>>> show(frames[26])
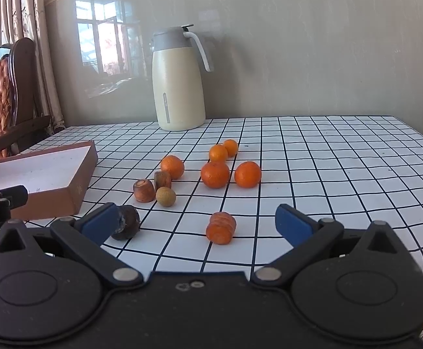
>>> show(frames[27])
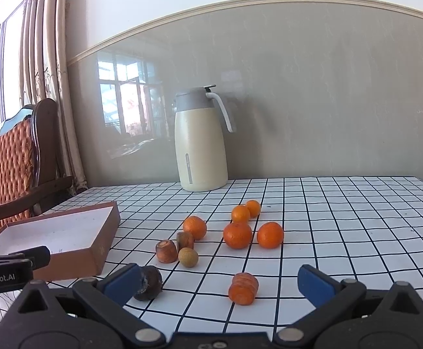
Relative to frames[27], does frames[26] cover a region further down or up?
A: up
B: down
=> B: down
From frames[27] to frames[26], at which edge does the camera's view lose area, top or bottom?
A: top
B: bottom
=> A: top
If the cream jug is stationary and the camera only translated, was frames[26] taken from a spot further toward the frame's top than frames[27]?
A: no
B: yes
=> A: no
